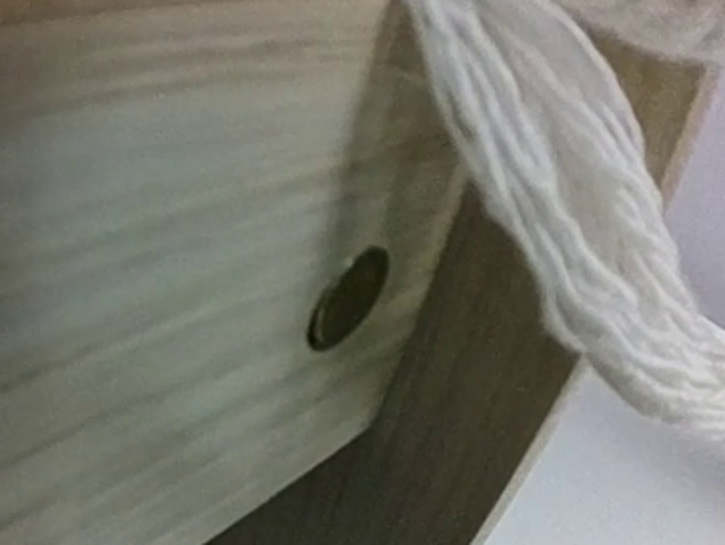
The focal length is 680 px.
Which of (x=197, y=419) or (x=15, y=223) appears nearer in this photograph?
(x=15, y=223)

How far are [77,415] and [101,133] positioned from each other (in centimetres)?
2.3

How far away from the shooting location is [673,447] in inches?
8.93

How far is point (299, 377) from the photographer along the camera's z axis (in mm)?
72

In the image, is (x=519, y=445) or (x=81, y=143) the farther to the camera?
(x=519, y=445)

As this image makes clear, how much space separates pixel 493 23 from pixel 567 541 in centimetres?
15.4

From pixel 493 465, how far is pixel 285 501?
0.04 meters

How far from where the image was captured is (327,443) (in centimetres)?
8.5

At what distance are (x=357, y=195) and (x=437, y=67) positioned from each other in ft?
0.05

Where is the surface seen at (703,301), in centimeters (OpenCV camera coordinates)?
(21.1, 1.4, 38.6)

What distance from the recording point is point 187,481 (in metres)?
0.07

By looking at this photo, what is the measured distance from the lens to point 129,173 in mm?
44

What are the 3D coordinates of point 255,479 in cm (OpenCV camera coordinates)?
(-1.2, 2.4, 7.5)

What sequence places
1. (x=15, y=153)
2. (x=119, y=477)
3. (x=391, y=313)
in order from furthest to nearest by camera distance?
(x=391, y=313), (x=119, y=477), (x=15, y=153)

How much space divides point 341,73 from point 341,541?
0.238 ft

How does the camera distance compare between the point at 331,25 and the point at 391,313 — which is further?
the point at 391,313

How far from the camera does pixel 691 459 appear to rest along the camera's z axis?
0.733 ft

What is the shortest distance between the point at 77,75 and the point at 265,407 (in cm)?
4.2

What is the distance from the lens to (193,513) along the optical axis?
6.9 cm

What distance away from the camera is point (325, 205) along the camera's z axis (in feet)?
0.20

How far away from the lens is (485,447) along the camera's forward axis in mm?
84

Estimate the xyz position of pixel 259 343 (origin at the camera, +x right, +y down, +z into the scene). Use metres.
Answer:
(-0.010, 0.007, 0.064)

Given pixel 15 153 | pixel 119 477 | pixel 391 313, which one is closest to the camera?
pixel 15 153
